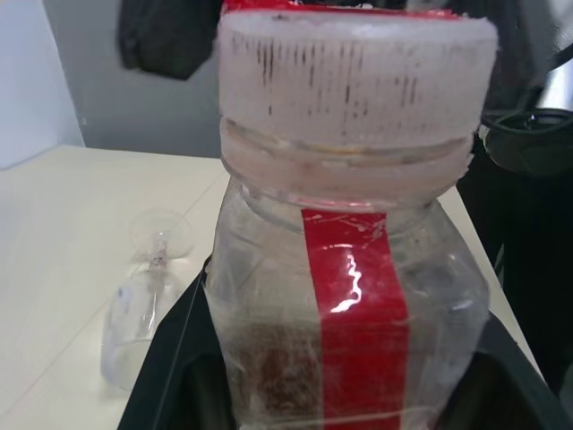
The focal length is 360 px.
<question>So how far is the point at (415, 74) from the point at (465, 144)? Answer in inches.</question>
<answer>0.7 inches</answer>
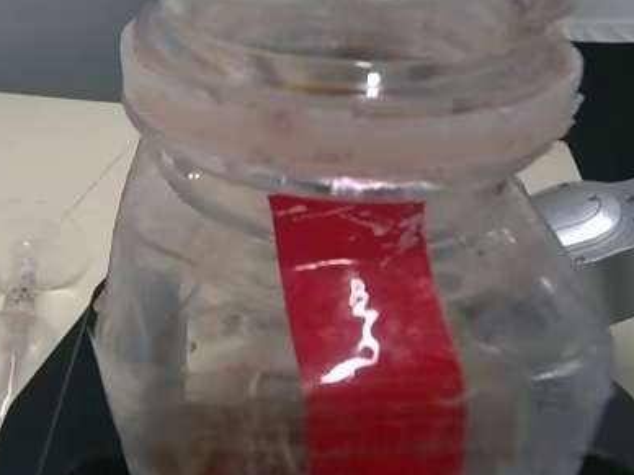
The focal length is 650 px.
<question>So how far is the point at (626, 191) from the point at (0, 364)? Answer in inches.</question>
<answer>11.6 inches</answer>
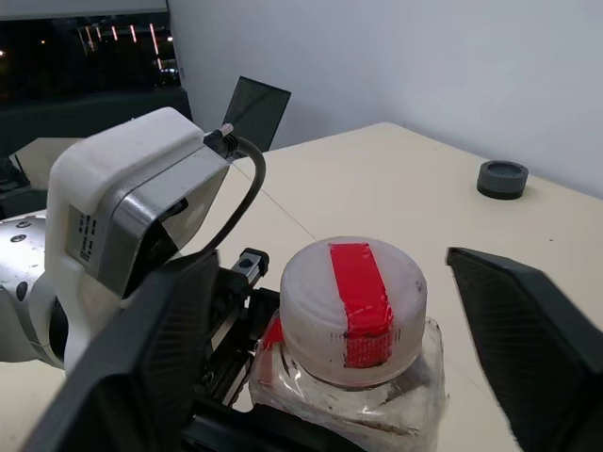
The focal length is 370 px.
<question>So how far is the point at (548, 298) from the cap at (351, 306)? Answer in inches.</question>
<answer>1.5 inches</answer>
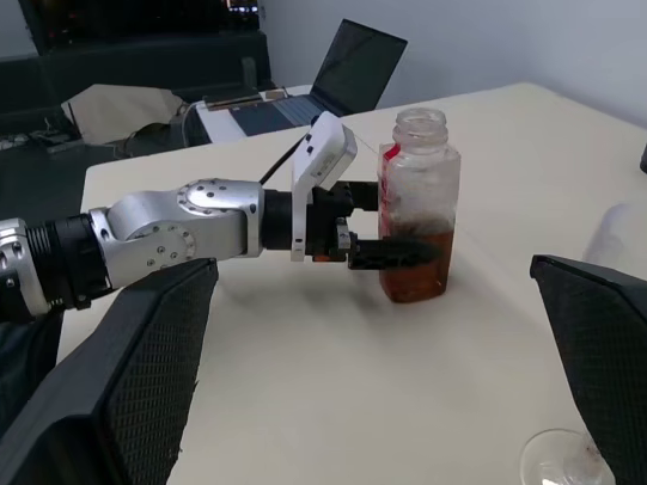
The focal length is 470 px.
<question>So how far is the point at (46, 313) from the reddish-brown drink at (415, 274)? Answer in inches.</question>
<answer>10.5 inches</answer>
